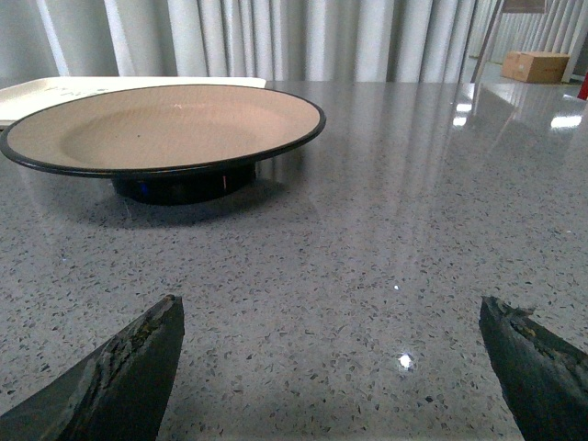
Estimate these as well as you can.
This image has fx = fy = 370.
### Distance of pixel x=288, y=333 from the lens, in millimetres? Leave out the unit.
155

### Of the two, pixel x=356, y=214 and pixel x=94, y=422, which one is farther back?
pixel x=356, y=214

### Work out whether pixel x=152, y=368 or pixel x=386, y=207 is the more distant one.
pixel x=386, y=207

### If you stretched a string from pixel x=439, y=294 straight to pixel x=405, y=299, how long would it be, in millimetres? Leave out the unit.
18

### Less than 310 mm from the camera: is that where pixel x=405, y=299 is?
yep

### Based on this photo, what's the distance between pixel x=94, y=422 and pixel x=288, y=333, in millimetres? Leave out the unit.
98

### what is distance of pixel x=439, y=294 to the camera
I need it in millimetres. Leave out the unit.
179

### what is distance between pixel x=152, y=368 and pixel x=356, y=214
I need it in millimetres. Leave out the unit.
186

